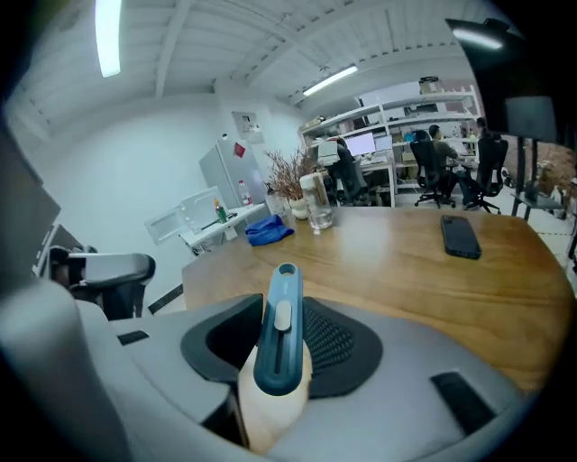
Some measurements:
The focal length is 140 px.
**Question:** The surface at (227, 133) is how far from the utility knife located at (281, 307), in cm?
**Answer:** 241.5 centimetres

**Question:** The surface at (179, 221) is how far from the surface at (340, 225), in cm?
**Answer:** 144.0 centimetres

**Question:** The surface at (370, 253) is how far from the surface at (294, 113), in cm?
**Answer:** 413.9 centimetres

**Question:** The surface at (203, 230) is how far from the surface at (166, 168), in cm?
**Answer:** 129.1 centimetres

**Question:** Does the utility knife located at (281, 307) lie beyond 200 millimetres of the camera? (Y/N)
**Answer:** N

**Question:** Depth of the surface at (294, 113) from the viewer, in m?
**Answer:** 2.953 metres

